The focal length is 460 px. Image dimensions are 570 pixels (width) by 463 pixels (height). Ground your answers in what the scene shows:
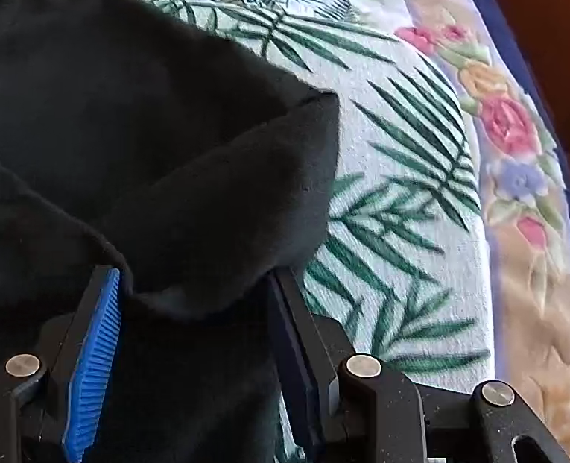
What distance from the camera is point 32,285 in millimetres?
144

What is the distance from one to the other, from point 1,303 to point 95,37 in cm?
14.7

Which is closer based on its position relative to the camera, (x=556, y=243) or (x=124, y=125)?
(x=124, y=125)

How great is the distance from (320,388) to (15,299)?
115 millimetres

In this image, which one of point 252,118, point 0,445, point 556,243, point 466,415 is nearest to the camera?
point 0,445

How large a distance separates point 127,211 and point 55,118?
0.070 metres

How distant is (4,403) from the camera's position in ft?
0.211

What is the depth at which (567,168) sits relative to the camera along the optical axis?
2.039ft

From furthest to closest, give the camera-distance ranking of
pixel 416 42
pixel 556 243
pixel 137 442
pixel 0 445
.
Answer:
pixel 416 42 > pixel 556 243 > pixel 137 442 > pixel 0 445

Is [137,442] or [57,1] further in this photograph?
[57,1]

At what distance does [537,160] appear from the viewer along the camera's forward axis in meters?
0.614

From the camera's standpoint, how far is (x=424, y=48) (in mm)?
694

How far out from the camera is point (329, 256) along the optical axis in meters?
0.184

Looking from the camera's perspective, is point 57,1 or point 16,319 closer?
point 16,319

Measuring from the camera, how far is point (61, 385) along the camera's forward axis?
73 mm

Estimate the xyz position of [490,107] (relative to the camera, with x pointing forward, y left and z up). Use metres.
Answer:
(0.649, -0.317, 0.172)

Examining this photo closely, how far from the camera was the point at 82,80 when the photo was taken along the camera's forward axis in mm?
203

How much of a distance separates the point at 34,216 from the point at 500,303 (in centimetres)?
47.4

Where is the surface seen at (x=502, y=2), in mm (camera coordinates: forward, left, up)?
(1420, -819, 765)

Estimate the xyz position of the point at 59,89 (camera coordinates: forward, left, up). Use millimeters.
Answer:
(198, 105, 66)

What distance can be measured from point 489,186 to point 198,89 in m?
0.479

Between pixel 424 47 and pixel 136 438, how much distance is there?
71.6 cm

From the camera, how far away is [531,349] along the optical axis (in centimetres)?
46.1
